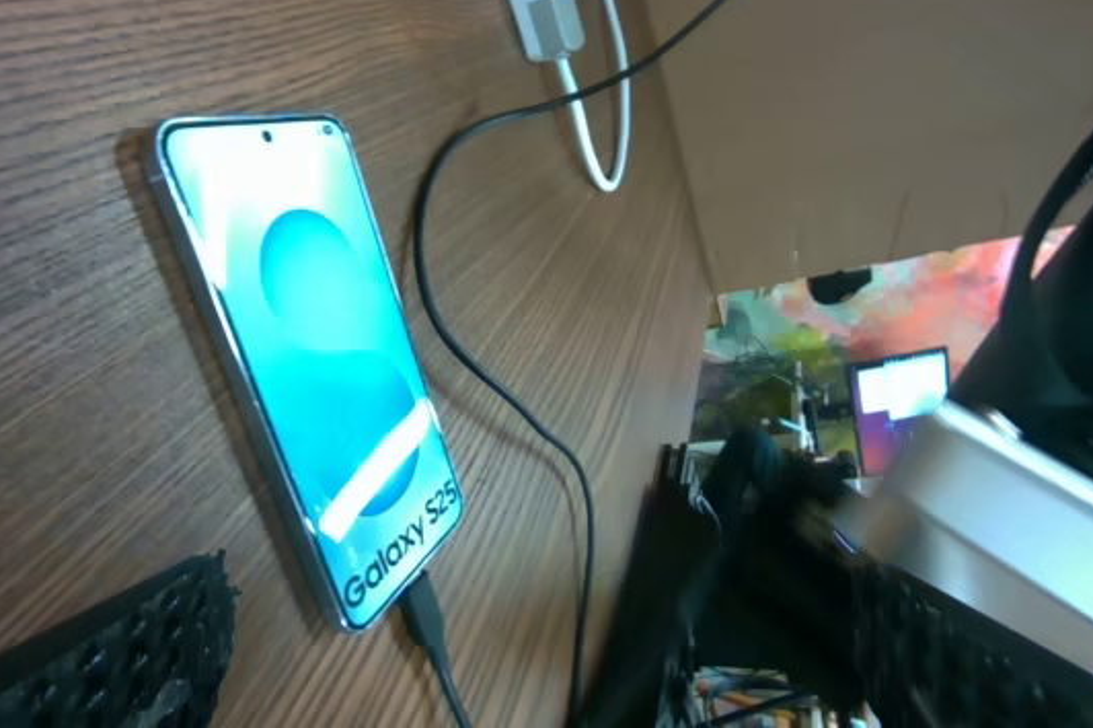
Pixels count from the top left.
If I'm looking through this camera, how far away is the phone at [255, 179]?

Estimated at 6.9 inches.

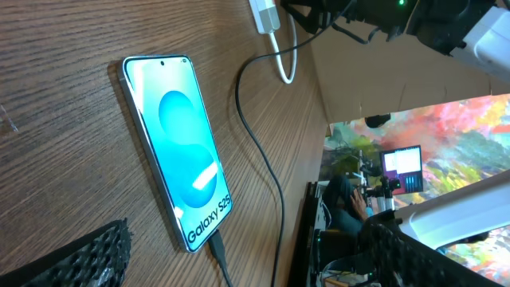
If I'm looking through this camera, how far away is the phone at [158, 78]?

Estimated at 7.1 inches.

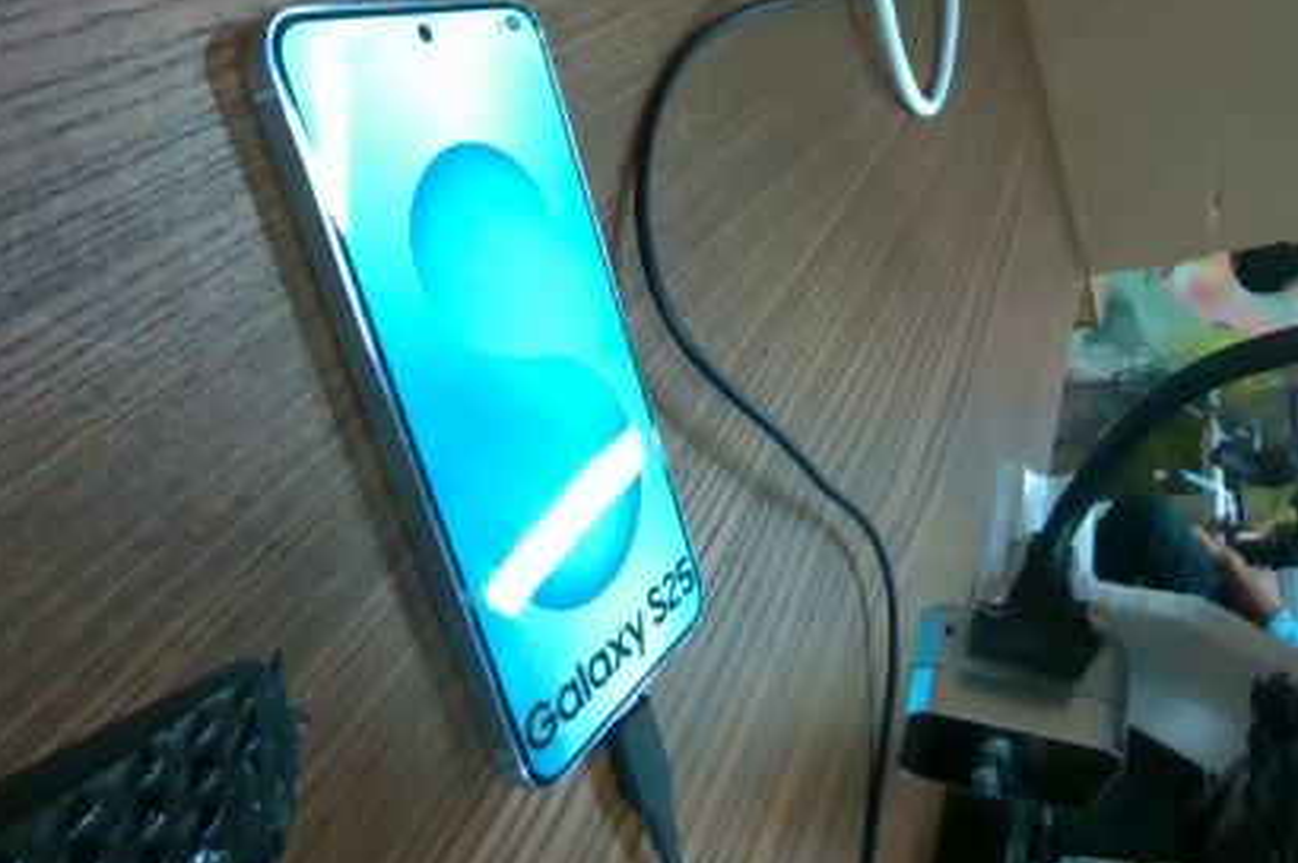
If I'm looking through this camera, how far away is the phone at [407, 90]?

Estimated at 7.1 inches.

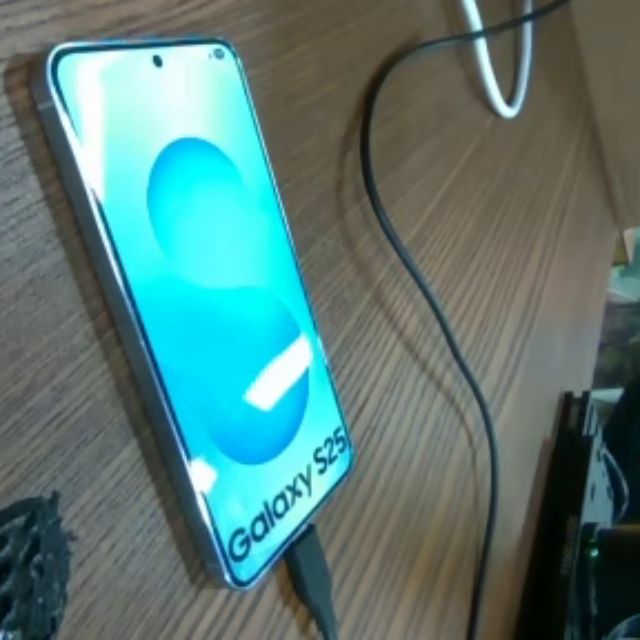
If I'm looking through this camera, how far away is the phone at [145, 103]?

Estimated at 7.1 inches.

